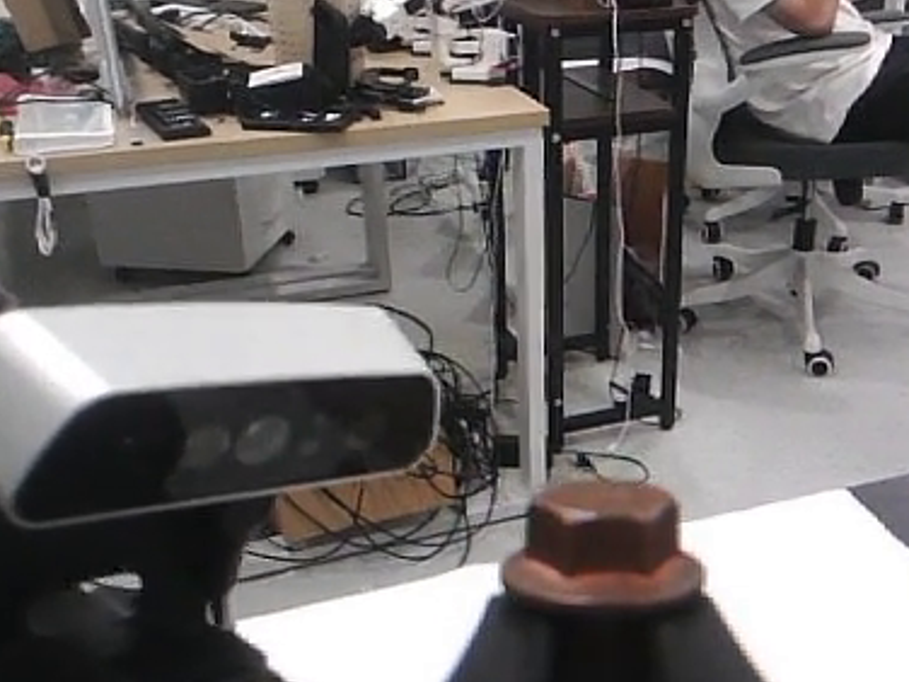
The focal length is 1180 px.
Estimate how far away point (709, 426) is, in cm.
242.4
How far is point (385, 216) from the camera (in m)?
3.150
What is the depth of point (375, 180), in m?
3.101
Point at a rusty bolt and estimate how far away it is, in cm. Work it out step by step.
Position in the image: (600, 550)
Opposite edges: (603, 484), (603, 608)
Size in the image = 608 - 484 = 124 px
Actual size ≈ 1.2 cm
Distance from the camera = focal length × actual size / size in the image = 1180 × 1.2 / 124 = 11.4 cm
